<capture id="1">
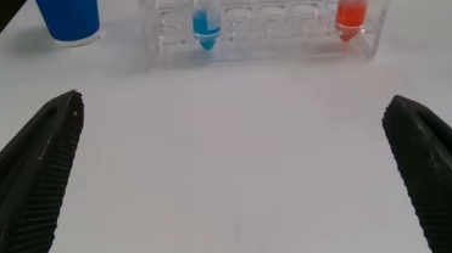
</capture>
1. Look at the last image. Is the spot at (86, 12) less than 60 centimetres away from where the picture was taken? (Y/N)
Y
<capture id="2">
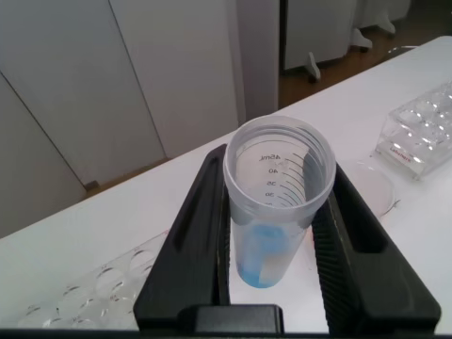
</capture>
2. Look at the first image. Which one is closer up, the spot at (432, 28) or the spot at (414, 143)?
The spot at (414, 143) sits closer.
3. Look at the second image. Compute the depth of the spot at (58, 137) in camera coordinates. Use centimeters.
That's 121.8 centimetres.
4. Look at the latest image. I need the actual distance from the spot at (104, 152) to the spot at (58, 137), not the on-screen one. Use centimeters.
Looks like 19.2 centimetres.
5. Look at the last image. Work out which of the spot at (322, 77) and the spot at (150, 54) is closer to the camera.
I'd say the spot at (150, 54).
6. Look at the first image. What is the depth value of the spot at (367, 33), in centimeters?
Depth: 41.4 centimetres.
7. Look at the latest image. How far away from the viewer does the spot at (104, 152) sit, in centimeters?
I'd estimate 135.1 centimetres.
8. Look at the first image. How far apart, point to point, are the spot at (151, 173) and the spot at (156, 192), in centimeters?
Roughly 2.0 centimetres.
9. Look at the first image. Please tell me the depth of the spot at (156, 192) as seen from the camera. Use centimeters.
That's 29.0 centimetres.
